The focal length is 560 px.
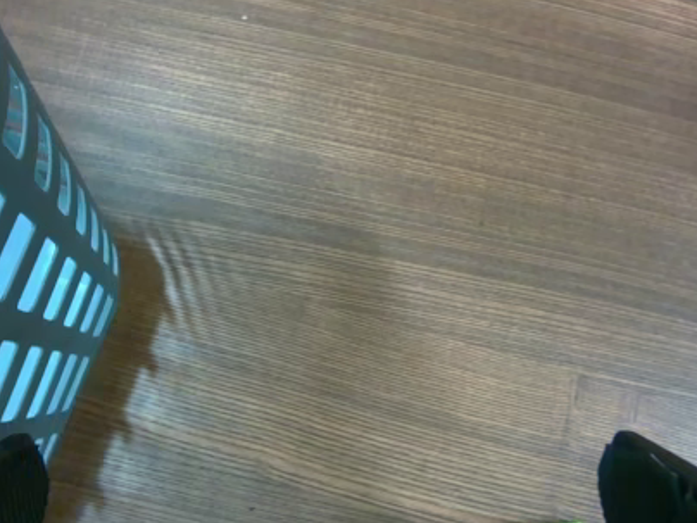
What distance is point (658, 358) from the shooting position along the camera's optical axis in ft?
1.105

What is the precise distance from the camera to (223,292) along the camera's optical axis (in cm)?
32.3

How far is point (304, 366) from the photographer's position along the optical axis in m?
0.317

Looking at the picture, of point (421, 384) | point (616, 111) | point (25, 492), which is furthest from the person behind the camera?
point (616, 111)

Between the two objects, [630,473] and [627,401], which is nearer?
[630,473]

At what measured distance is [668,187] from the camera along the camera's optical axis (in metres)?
0.368

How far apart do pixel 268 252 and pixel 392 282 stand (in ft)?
0.248

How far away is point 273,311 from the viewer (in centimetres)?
32.3

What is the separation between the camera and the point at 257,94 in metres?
0.358

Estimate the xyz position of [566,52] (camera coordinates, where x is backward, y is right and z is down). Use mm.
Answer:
(-388, 149, -143)

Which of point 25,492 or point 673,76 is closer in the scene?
point 25,492

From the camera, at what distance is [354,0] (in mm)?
383

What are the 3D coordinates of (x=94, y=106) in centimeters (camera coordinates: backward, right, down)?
(-34.7, -16.1, -9.8)

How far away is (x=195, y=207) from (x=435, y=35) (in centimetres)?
19.9

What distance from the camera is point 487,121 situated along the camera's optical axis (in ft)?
1.209

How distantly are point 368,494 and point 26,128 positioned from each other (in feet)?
0.797

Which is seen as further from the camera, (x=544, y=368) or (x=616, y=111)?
(x=616, y=111)

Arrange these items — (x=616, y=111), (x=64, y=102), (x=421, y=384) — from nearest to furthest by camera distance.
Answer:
(x=421, y=384) → (x=64, y=102) → (x=616, y=111)

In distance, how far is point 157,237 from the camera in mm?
329

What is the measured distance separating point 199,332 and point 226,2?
22.2 centimetres

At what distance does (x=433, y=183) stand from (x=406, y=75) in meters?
0.078

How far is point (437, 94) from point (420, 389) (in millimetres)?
190

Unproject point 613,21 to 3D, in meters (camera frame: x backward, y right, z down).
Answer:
(-0.398, 0.185, -0.168)
